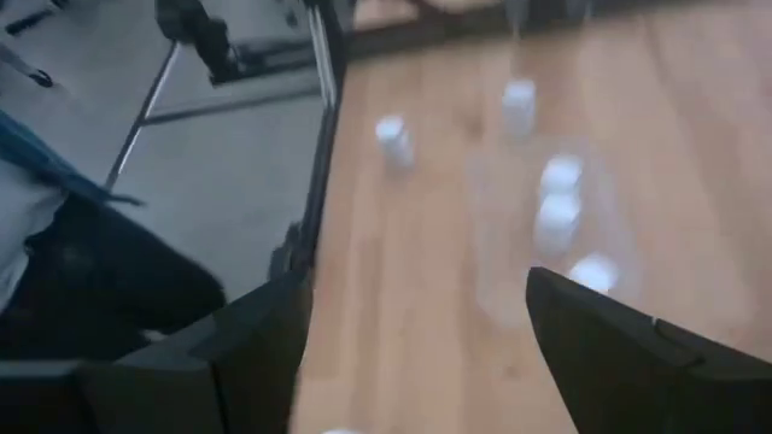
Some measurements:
width (the bottle located at [395, 144]) = 40 millimeters
longest extent of the bottle located at [395, 144] = 77 millimeters
